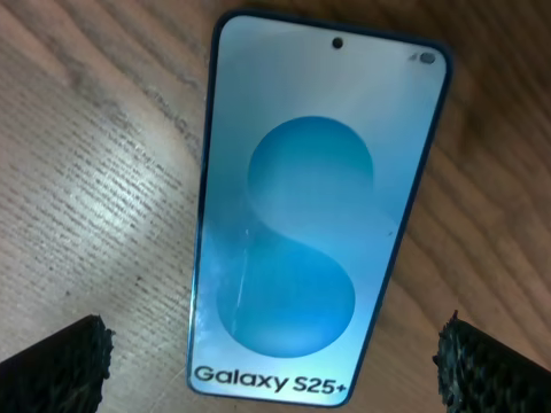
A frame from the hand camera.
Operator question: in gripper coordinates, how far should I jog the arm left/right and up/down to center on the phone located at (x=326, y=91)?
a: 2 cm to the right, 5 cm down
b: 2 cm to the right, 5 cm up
b
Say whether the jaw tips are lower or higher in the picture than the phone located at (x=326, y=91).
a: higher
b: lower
b
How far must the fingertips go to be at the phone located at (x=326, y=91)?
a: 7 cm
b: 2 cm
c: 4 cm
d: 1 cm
a
